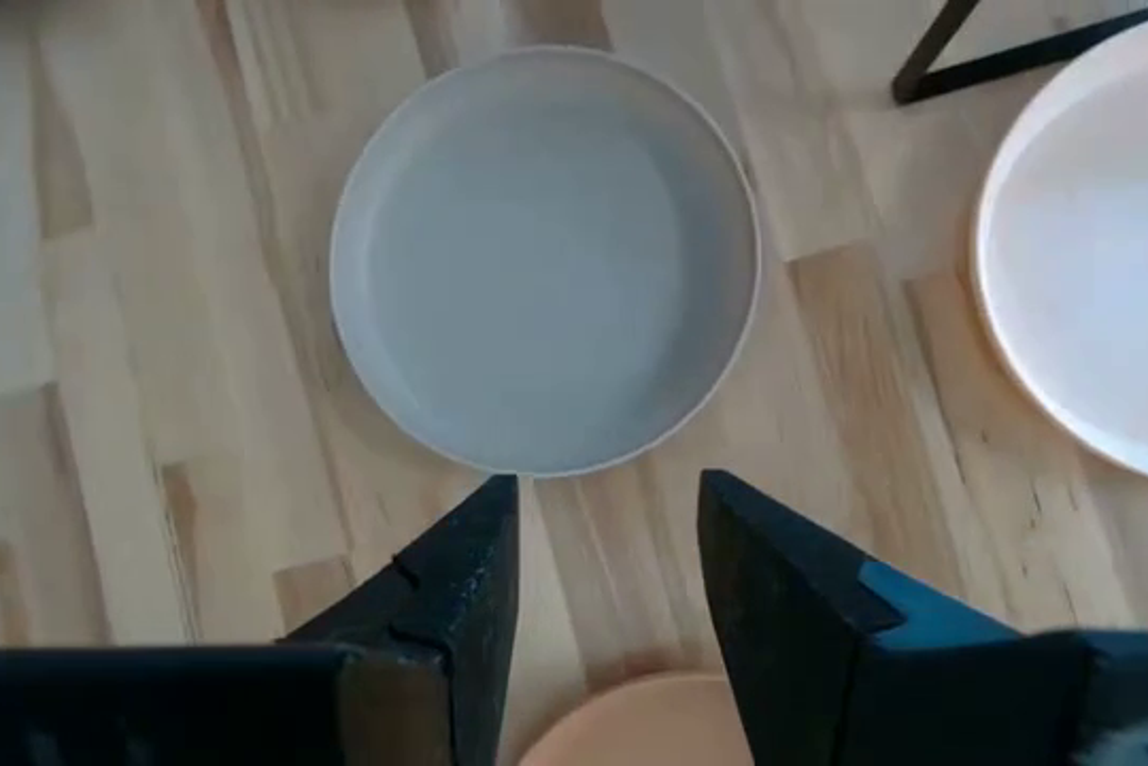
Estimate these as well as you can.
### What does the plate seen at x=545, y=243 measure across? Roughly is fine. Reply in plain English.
Approximately 19 centimetres.

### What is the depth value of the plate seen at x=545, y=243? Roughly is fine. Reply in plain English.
32 centimetres, roughly.

